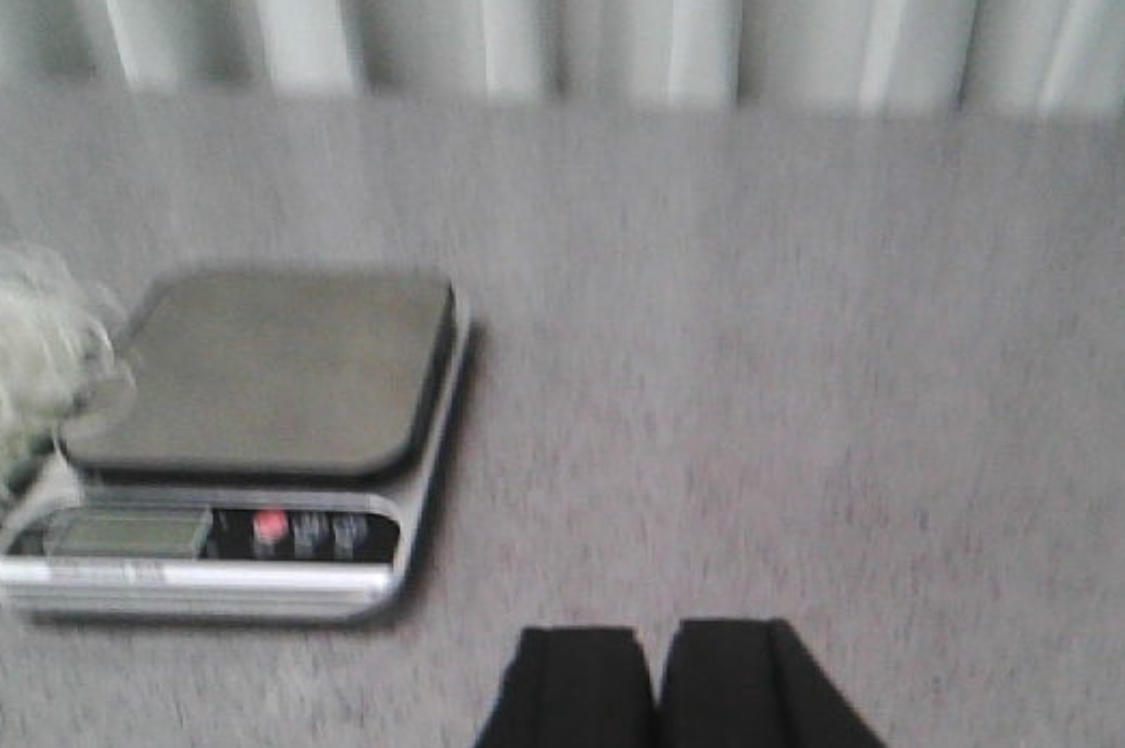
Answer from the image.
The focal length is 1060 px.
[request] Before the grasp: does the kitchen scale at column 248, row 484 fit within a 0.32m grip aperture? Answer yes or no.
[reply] Yes.
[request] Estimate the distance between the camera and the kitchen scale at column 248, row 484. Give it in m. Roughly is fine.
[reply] ~0.41m.
